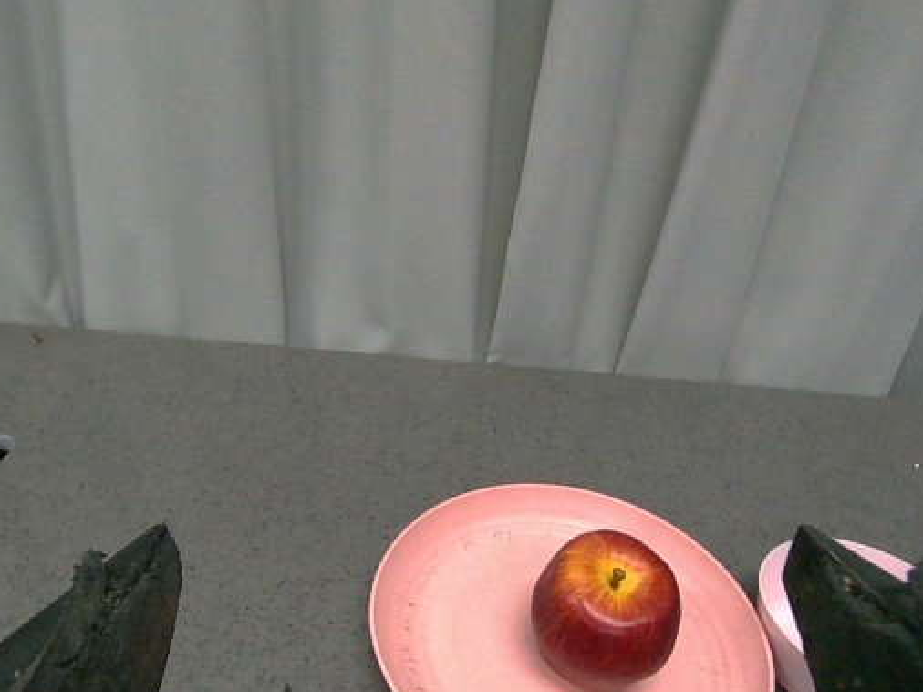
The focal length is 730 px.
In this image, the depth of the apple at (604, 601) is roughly 0.37 meters.
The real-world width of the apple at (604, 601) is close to 0.08 meters.
